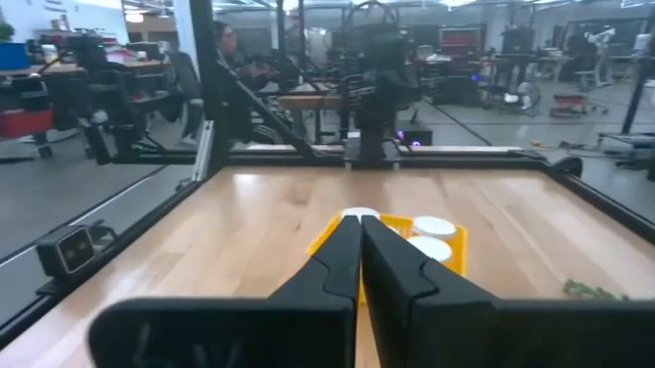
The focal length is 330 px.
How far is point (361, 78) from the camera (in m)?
0.57
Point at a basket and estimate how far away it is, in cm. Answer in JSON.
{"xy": [401, 223], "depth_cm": 40.8}
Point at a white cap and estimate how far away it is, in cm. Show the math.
Location: (440, 246)
Edge pixels: (412, 237), (450, 256)
Span in the image = sqrt((450 - 412)^2 + (256 - 237)^2) = 42 px
Actual span ≈ 4.2 cm
Distance from the camera = focal length * actual span / span in the image = 330 * 4.2 / 42 = 33.0 cm
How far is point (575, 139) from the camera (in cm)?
367.1
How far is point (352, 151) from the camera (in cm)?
77.6
